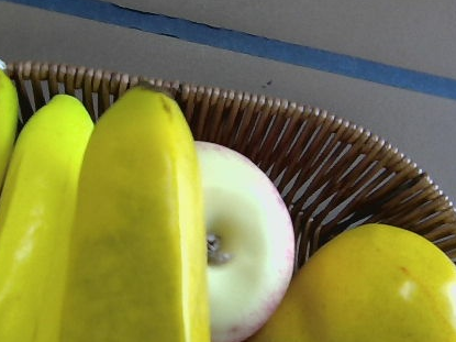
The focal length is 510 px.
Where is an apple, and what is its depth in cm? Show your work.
Position in the image: (248, 220)
Endpoints: (242, 155), (256, 330)
Size in the image = √((256 − 242)² + (330 − 155)²) = 176 px
Physical size ≈ 6.3 cm
Distance from the camera = focal length × physical size ÷ size in the image = 510 × 6.3 ÷ 176 = 18.3 cm
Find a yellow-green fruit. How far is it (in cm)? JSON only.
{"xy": [373, 332], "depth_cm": 17.7}
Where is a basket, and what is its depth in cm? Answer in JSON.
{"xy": [341, 178], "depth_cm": 22.6}
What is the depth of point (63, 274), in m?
0.155
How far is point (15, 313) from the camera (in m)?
0.146
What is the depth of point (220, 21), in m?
0.248
